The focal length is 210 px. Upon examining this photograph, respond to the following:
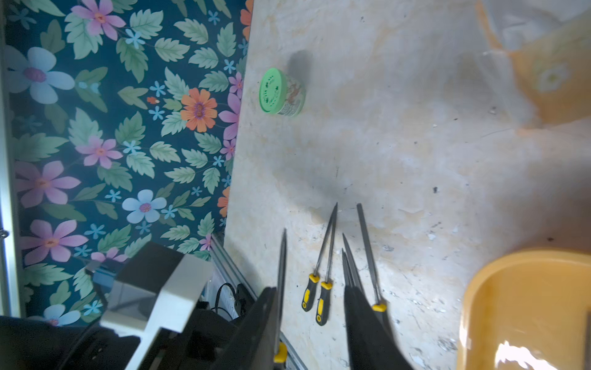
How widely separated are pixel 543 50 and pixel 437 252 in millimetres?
170

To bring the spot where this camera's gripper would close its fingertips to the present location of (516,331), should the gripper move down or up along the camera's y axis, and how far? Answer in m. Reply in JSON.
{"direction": "down", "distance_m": 0.066}

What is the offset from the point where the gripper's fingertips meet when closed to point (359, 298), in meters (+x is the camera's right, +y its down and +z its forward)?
(0.021, -0.008, -0.014)

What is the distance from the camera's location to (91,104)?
0.429 meters

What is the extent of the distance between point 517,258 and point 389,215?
12.6 centimetres

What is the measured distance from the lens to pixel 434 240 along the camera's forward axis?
0.216 meters

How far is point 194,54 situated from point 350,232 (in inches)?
21.71

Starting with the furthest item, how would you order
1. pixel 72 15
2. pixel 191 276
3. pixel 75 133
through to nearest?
1. pixel 75 133
2. pixel 72 15
3. pixel 191 276

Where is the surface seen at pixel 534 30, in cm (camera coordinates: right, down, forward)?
(15.1, -9.1, 13.5)

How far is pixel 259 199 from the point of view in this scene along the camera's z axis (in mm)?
464

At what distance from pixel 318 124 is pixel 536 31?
23.8 centimetres

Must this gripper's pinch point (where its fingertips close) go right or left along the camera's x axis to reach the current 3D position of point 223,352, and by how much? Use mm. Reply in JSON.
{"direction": "left", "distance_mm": 26}

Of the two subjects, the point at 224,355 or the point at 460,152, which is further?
the point at 460,152

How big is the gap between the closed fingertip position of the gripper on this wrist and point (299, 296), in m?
0.305

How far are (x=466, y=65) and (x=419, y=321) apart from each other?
250 mm

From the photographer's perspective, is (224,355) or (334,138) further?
(334,138)

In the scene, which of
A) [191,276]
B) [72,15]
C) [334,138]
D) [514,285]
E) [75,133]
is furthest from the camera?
[75,133]

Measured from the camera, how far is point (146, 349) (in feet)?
0.346

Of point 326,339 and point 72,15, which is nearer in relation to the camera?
point 326,339

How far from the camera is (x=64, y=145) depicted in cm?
42.1

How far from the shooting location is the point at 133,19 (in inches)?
17.13

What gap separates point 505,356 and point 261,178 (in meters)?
0.414

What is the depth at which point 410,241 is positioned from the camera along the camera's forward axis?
0.233 m

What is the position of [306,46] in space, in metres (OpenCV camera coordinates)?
(0.005, -0.218, 0.360)

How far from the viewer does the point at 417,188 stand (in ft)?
0.750

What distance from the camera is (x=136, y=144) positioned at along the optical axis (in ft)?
1.628

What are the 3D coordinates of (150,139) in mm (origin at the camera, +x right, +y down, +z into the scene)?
(-379, -96, 512)
